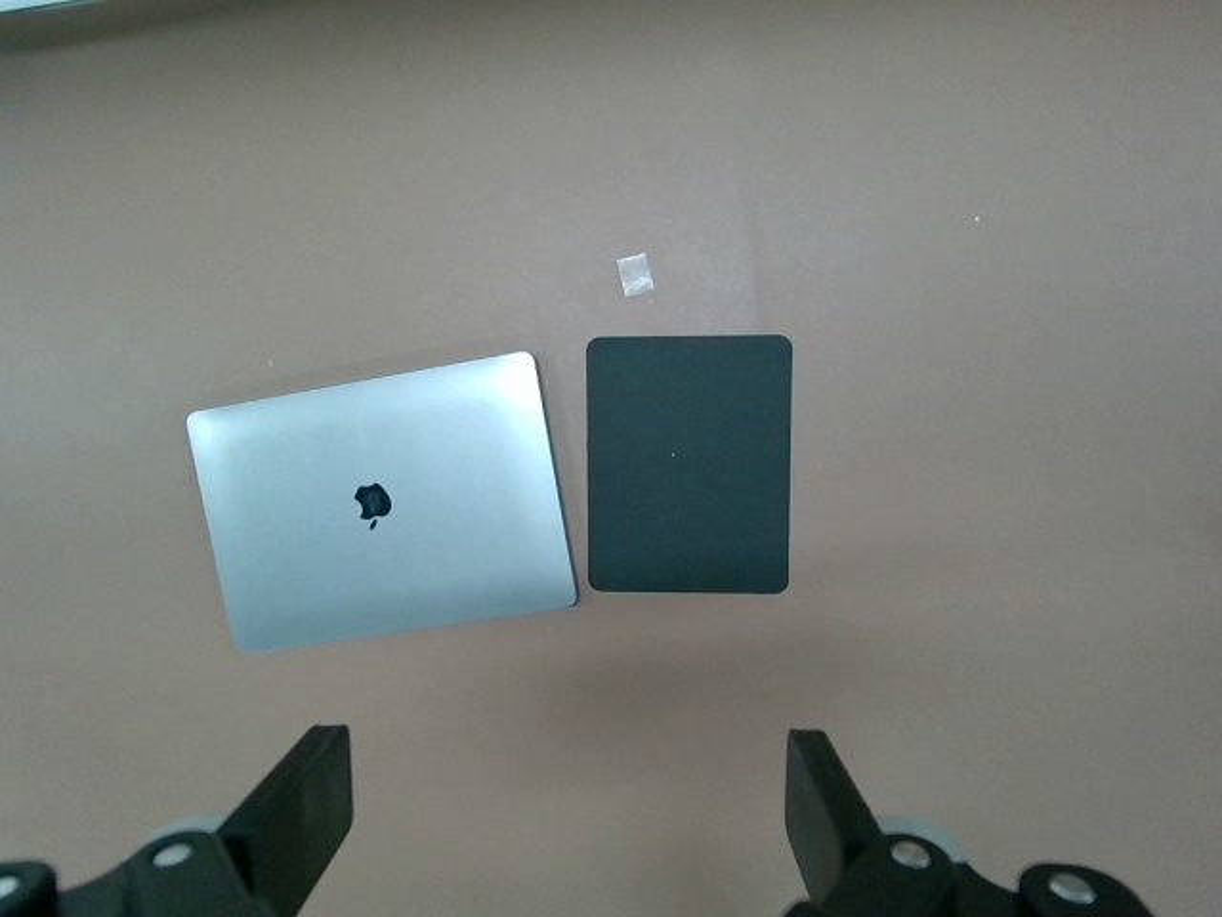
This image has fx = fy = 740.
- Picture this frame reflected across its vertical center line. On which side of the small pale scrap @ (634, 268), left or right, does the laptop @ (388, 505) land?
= right
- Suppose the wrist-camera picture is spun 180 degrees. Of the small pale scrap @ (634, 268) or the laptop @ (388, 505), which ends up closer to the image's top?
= the laptop
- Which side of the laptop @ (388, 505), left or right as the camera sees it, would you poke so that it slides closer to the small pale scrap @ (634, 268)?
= left
